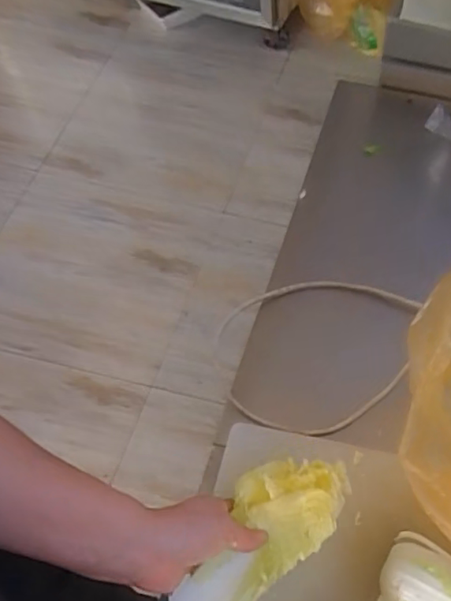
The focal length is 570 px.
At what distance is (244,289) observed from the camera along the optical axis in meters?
1.630

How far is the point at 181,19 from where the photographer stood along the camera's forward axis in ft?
6.871

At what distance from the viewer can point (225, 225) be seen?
1.718 metres

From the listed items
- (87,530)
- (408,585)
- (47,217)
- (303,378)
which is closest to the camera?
(87,530)

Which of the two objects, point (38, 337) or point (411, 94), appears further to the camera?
point (38, 337)

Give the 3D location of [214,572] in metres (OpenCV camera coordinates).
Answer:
(-0.009, 0.219, 0.440)

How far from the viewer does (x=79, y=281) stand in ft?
5.368

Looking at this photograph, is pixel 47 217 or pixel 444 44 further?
pixel 47 217

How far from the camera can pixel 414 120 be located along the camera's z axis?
858 mm

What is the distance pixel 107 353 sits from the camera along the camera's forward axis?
1515 millimetres

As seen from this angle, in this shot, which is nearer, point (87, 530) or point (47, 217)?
point (87, 530)

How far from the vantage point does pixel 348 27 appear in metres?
2.030

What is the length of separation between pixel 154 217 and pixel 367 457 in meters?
1.303

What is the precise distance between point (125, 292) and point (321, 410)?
100.1cm

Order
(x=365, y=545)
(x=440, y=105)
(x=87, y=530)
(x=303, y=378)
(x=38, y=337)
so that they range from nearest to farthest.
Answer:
(x=87, y=530)
(x=365, y=545)
(x=303, y=378)
(x=440, y=105)
(x=38, y=337)

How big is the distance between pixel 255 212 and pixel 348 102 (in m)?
0.849

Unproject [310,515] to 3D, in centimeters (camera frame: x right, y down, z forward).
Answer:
(7.4, 18.8, 47.1)

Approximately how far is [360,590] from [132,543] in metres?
0.225

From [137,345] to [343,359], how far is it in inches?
35.89

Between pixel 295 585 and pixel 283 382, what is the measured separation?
0.260 meters

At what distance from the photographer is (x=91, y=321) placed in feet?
5.109

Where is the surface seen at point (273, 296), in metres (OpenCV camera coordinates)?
(0.061, 0.000, 0.679)

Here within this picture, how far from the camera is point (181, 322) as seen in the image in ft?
5.155
